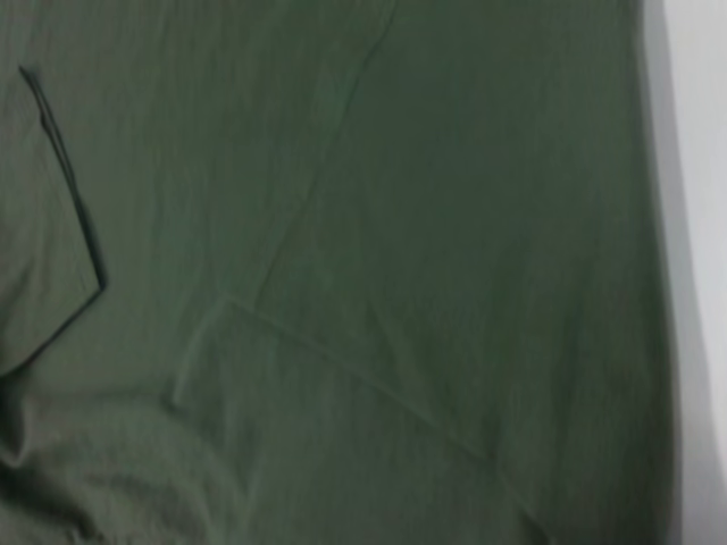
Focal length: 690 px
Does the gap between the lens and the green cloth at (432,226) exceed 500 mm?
no
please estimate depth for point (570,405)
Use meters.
about 0.207 m
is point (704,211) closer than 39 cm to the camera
yes
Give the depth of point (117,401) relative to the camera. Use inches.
about 13.9 in
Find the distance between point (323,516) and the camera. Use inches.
about 10.2 in
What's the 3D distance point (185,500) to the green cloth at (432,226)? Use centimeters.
about 17.1 cm
